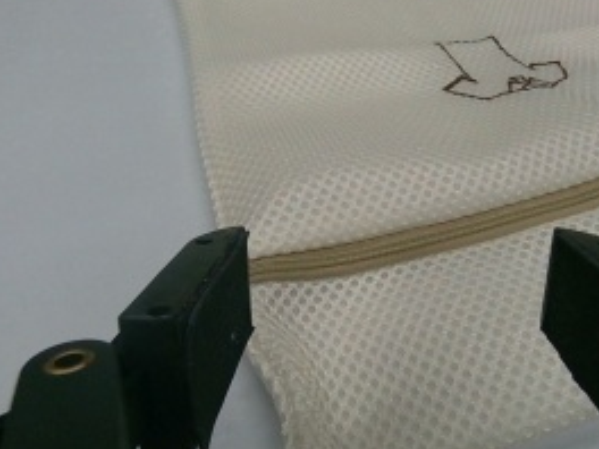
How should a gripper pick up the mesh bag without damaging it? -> Pinch a fold of the fabric gently and lift slowly so the mesh doesn't snag or tear.
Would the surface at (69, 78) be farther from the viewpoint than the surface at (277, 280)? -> Yes
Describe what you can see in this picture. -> A cream mesh bag with a tan zipper and a dark stitched outline on it lies on a pale surface, with black gripper jaws at the left and right.
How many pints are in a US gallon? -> Eight pints
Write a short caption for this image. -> A robot gripper hovers over a zipped mesh bag on a pale surface.
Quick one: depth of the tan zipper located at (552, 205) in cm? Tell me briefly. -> About 16.9 cm.
